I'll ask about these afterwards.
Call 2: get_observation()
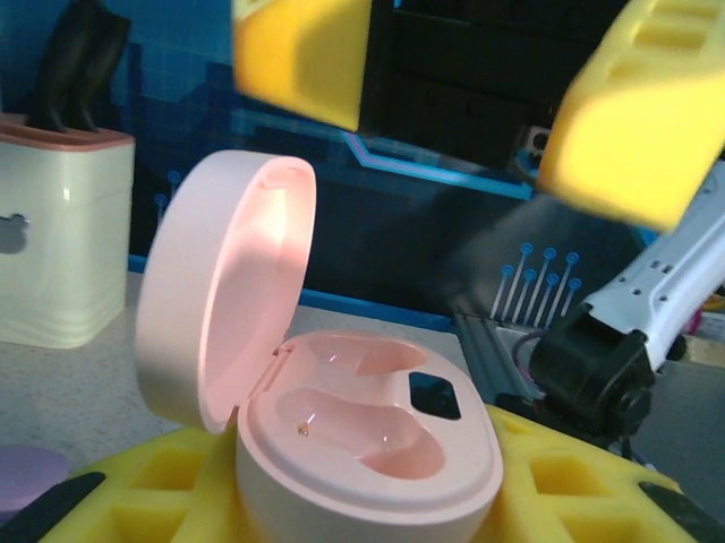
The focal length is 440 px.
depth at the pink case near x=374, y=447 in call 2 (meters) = 0.069
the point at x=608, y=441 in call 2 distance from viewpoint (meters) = 0.350
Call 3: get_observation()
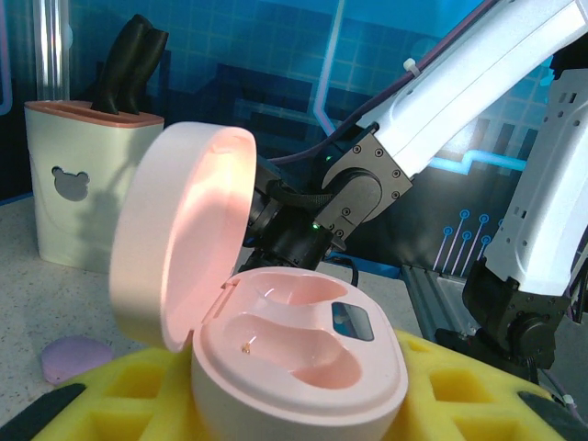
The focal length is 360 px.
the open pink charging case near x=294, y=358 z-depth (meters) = 0.069
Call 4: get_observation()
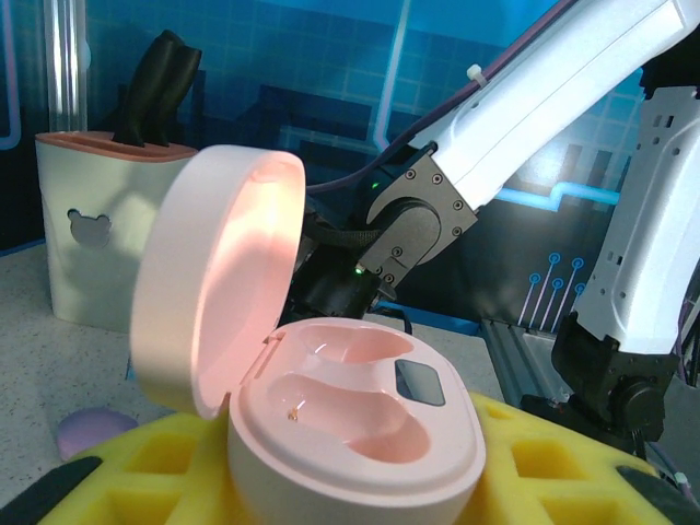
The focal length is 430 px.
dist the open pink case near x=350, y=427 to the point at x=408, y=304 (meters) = 0.658
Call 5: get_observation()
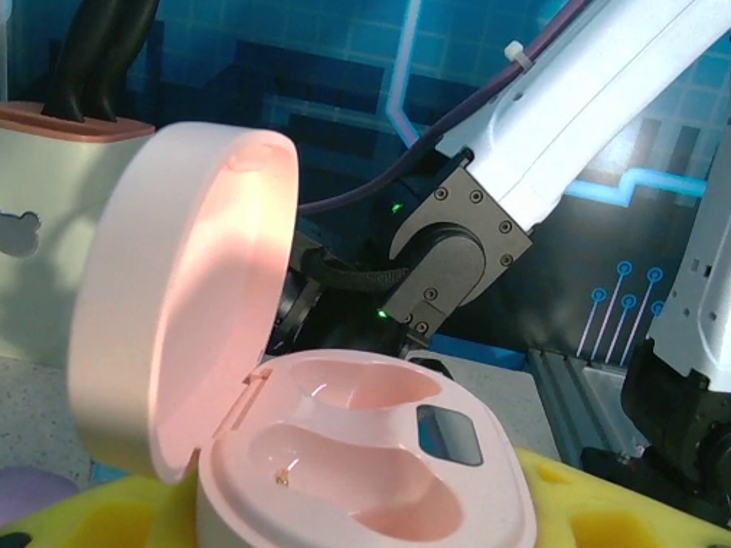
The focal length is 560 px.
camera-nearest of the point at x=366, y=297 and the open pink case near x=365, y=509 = open pink case near x=365, y=509
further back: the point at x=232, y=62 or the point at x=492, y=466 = point at x=232, y=62
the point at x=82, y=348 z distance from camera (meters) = 0.060
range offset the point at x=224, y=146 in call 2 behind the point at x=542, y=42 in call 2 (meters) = 0.497
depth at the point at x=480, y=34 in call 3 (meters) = 0.253
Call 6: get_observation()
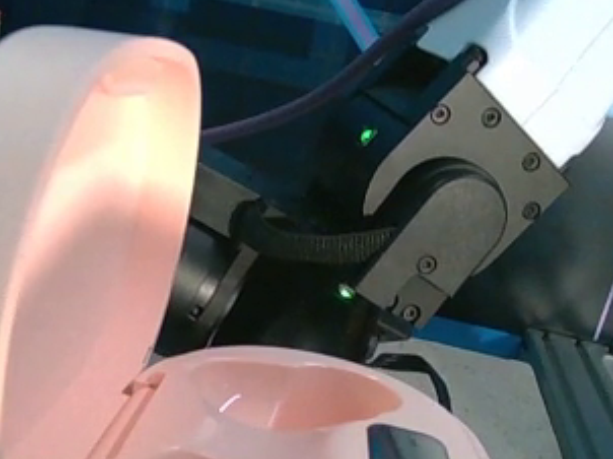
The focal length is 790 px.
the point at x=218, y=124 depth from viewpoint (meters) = 0.692
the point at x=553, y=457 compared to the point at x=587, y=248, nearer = point at x=553, y=457
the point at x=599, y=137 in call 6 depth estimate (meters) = 0.655
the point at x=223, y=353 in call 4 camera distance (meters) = 0.079
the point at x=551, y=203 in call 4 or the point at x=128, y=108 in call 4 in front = point at x=128, y=108 in call 4
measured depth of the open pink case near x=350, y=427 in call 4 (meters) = 0.072
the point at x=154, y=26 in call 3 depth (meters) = 0.630
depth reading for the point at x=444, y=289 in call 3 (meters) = 0.632
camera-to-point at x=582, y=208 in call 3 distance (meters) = 0.307
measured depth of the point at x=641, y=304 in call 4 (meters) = 0.322
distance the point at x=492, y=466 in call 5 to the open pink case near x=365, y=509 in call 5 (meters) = 0.018
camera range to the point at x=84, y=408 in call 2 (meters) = 0.370
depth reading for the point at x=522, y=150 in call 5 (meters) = 0.268
